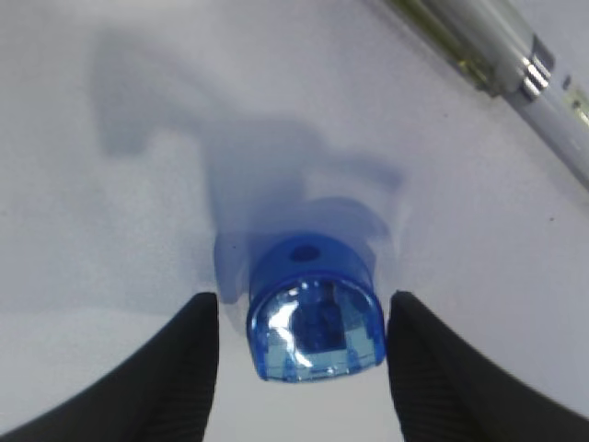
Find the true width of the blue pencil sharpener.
3.2cm

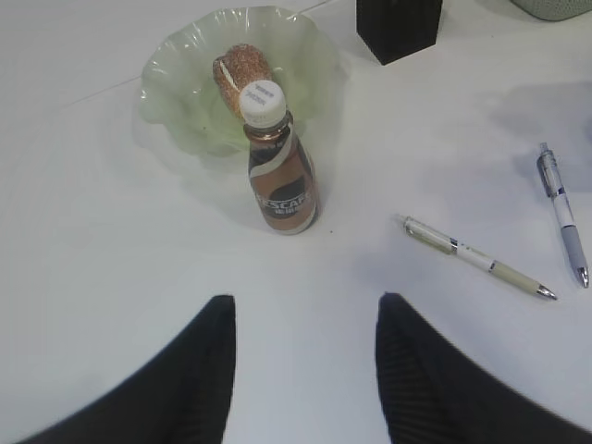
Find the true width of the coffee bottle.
4.7cm

